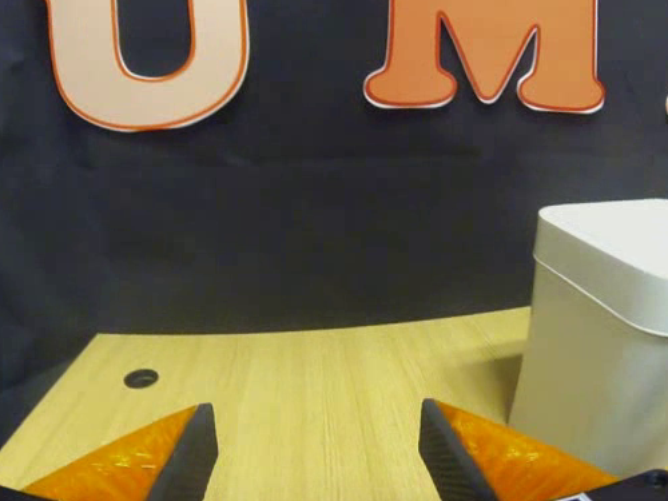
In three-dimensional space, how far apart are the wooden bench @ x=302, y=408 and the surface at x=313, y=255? 21.6cm
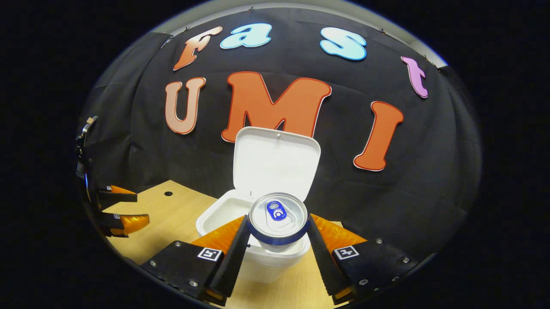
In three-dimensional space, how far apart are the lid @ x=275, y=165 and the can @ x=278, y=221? 19.7cm
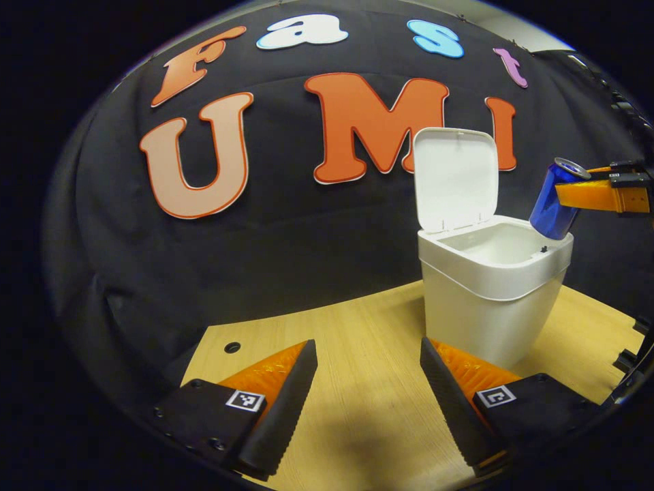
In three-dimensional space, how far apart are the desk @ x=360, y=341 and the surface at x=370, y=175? 40.8cm
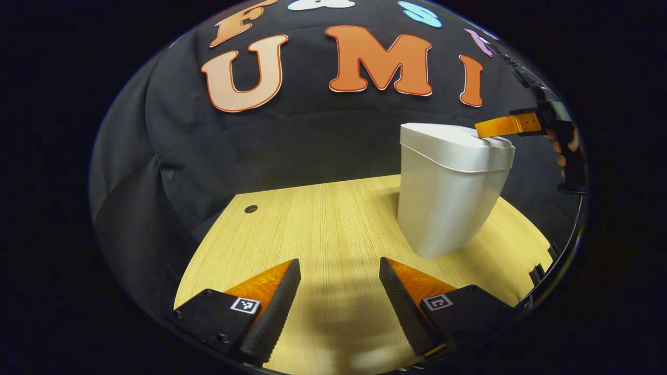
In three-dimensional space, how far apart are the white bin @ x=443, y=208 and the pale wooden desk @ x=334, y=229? 26.1cm
